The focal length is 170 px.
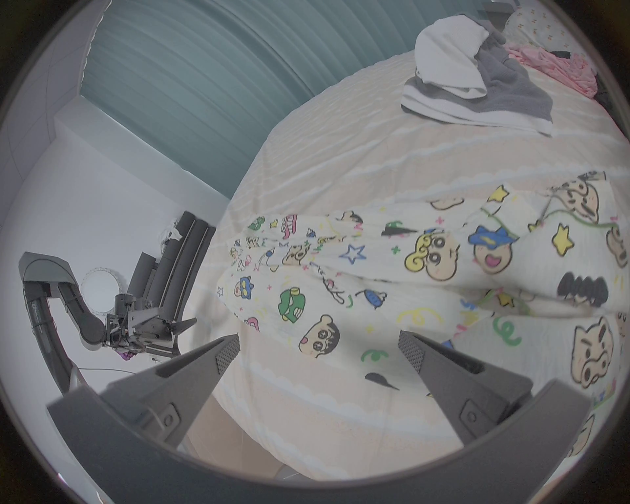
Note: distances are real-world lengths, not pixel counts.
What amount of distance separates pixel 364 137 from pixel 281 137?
60.9 centimetres

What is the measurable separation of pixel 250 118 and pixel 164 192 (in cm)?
126.6

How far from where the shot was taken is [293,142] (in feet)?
1.849

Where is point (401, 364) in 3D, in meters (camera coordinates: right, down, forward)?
(0.066, 0.086, 0.107)

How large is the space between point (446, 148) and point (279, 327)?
33.0cm

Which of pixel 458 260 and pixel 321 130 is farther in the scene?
pixel 321 130

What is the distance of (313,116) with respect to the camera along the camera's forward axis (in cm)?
59.5

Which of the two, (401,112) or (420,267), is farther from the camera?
(401,112)

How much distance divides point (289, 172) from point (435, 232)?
40.9 centimetres

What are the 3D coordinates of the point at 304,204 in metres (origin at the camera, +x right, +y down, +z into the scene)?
(-0.018, -0.089, 0.309)

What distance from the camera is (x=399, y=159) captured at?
21.7 centimetres

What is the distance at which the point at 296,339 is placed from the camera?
7.01 inches

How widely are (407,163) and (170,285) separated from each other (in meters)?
2.066

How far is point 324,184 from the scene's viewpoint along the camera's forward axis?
0.302 m

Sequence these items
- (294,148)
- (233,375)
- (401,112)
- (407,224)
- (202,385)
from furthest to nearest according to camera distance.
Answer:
1. (294,148)
2. (401,112)
3. (233,375)
4. (407,224)
5. (202,385)

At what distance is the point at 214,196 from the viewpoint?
1965 millimetres

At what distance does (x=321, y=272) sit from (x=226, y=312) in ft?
0.829

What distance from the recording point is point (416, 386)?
9.3cm

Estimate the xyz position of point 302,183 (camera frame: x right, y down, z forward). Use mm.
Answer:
(-26, -149, 356)

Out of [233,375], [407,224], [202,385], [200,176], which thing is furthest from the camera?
[200,176]

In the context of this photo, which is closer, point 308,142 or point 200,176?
point 308,142

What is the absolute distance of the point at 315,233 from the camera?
24.1cm

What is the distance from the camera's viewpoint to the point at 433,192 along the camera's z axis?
0.541 ft
